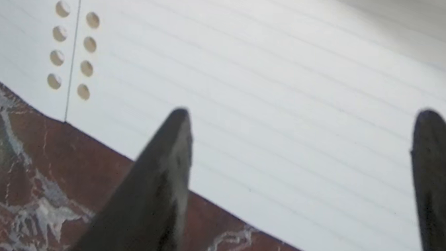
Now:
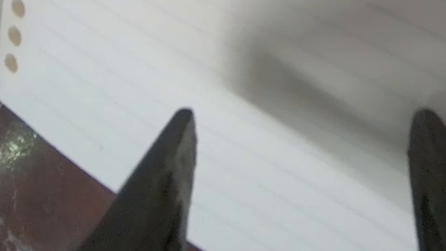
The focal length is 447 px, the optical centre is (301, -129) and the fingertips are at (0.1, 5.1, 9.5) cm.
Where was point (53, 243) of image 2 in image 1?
[78, 182]
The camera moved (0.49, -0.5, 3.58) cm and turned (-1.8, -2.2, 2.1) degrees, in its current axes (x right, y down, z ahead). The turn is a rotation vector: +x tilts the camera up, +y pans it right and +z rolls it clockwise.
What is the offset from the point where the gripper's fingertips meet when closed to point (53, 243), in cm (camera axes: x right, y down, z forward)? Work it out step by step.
In image 1: (78, 182)
Lens distortion: small
With the camera's turn undone = (78, 182) rotated by (1.8, 2.2, -2.1) degrees = (114, 164)
Disparity in y = 164 - 243 = -79 px
Pixels from centre = 164 - (-129) = 293 px
Depth = (focal length * move down - pixels from centre * move ahead) / disparity = (447 * (-0.5) - 293 * 3.58) / (-79) = (-223.5 - 1048.94) / (-79) = -1272.44 / (-79) = 16.1 cm
Right of the camera: about -9.0 cm
Down from the camera: about 12.5 cm
Offset = (right, down, depth) - fingertips = (-9.0, 12.5, 16.1) - (0.1, 5.1, 9.5) = (-9.1, 7.4, 6.6) cm
Between the fingers? no
